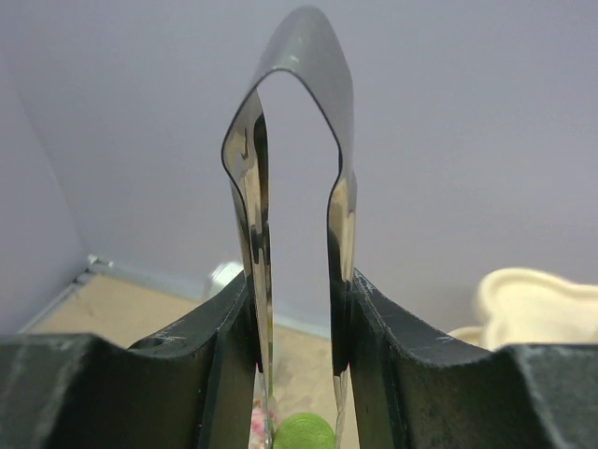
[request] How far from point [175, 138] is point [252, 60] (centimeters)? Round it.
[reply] 17 cm.
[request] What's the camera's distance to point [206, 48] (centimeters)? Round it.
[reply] 41 cm.
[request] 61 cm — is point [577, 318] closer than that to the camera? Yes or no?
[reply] Yes.
